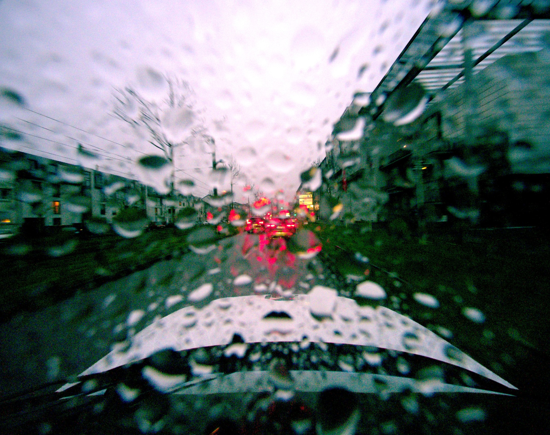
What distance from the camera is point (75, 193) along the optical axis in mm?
37648

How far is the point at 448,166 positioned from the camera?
22.3 m

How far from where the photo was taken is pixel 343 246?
914 centimetres

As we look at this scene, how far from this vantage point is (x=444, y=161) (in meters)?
22.9

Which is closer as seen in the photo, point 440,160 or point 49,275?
point 49,275

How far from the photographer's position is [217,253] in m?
8.94

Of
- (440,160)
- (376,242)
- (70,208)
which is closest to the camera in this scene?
(376,242)

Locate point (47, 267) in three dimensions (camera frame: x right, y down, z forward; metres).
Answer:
(-6.93, 1.52, 6.17)

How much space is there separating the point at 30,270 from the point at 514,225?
88.5 ft

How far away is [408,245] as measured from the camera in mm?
8625

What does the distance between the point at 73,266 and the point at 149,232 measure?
941 inches

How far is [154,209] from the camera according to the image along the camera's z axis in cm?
6127

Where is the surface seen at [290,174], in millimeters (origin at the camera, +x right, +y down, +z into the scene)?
(1811, -6178, 31021)

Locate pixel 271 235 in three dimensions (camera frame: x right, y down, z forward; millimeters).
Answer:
(-415, 1104, 11889)

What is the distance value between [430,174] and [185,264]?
909 inches

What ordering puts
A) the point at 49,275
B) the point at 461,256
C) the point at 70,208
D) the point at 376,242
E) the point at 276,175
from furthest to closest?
the point at 70,208 > the point at 276,175 > the point at 376,242 > the point at 461,256 > the point at 49,275

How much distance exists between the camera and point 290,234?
469 inches

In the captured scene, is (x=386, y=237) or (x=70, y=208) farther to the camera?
(x=70, y=208)

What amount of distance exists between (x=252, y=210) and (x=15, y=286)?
1648cm

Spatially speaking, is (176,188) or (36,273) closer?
(36,273)

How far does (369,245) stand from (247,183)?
30.6 meters

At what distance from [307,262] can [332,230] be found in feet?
46.4

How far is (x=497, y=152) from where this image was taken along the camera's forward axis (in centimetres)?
1756
